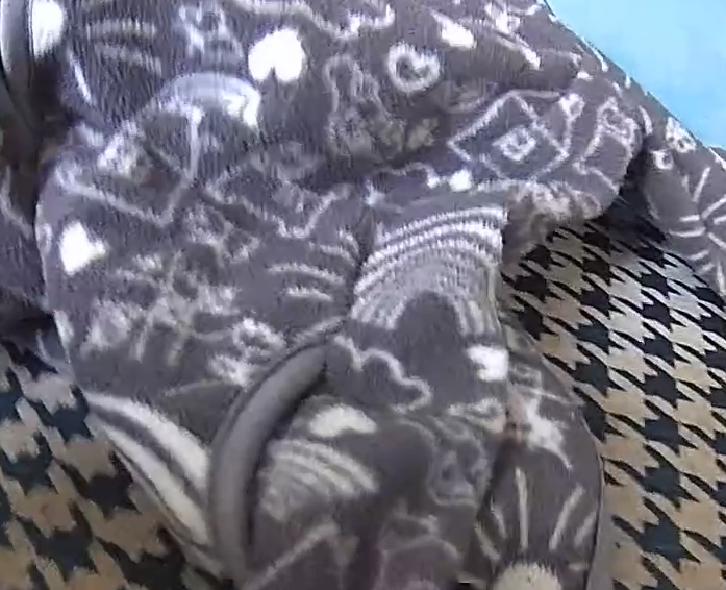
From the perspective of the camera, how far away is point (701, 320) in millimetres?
279

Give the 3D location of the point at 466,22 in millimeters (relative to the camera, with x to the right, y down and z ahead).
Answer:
(29, -78, 211)

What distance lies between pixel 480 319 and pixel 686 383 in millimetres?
111

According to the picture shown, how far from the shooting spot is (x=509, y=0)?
247 mm

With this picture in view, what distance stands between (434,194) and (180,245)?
6.8cm

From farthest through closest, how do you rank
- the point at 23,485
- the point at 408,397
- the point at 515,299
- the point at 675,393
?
the point at 515,299 → the point at 675,393 → the point at 23,485 → the point at 408,397

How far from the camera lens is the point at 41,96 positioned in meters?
0.181

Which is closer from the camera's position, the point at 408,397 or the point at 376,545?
the point at 376,545

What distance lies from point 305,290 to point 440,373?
37 millimetres

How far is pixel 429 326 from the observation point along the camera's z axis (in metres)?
0.175

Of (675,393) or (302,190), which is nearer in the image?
(302,190)

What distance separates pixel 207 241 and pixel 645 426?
0.143 metres

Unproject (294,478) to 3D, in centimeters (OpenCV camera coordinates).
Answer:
(-1.3, 3.4, 14.2)

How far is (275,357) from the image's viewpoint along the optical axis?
166 mm

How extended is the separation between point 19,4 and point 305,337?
0.347ft

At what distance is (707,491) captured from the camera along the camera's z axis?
20.7 centimetres

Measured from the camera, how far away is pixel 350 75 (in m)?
0.177

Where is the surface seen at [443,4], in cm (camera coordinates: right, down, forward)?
(2.4, -8.7, 21.9)

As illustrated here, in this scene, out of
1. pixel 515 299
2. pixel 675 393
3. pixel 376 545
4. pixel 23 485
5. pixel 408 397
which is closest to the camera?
pixel 376 545

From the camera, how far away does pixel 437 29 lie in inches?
7.54

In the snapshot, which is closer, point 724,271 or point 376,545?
point 376,545

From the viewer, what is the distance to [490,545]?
0.153m

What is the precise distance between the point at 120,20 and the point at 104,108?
0.026 metres
